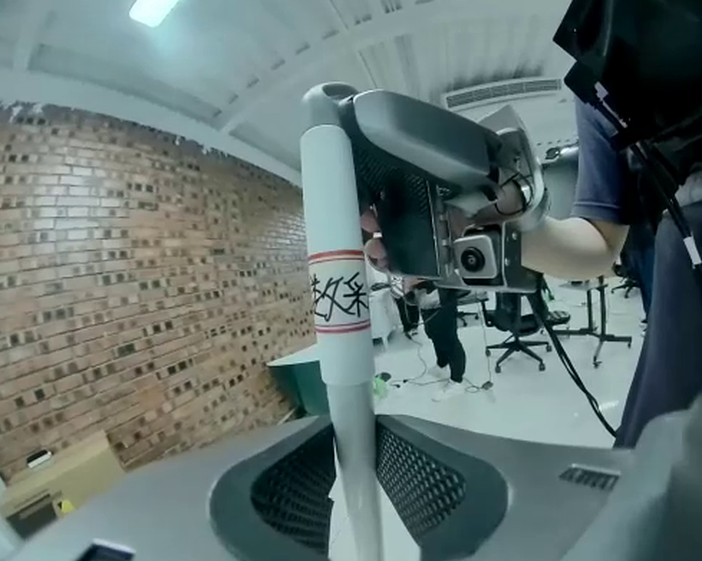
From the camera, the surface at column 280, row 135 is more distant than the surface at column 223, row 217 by 68 cm.
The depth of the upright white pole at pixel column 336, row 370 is 9 cm.
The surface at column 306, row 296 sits 229 cm from the camera.
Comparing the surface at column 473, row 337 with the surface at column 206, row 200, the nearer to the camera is the surface at column 206, row 200.
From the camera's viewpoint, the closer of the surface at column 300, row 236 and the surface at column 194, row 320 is the surface at column 194, row 320.
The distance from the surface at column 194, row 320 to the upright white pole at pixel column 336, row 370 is 143 cm.
